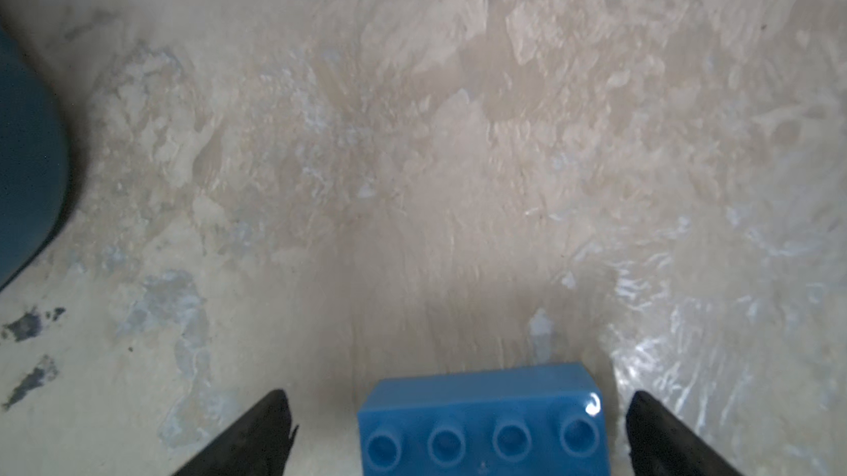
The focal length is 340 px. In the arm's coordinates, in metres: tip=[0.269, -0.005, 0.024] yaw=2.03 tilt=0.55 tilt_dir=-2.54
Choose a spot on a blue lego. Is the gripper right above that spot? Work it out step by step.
Blue lego: pixel (483, 449)
Where the gripper would land: (461, 421)
Offset right in the image ≈ 0.006 m
Offset up in the image ≈ -0.004 m
Image right, in the arm's axes = (cos(yaw), sin(yaw)) = (cos(2.03), sin(2.03)) = (-0.443, 0.896)
Image up, in the arm's axes = (-sin(yaw), cos(yaw)) = (-0.896, -0.443)
Move = offset right × image right + offset up × image up = 0.006 × (-0.443, 0.896) + (-0.004) × (-0.896, -0.443) = (0.001, 0.007) m
New position = tip + move = (0.269, -0.005) + (0.001, 0.007) = (0.270, 0.002) m
Distance to move = √(0.001² + 0.007²) = 0.007 m
Lined up (within 0.02 m)? 0.007 < 0.02, so yes
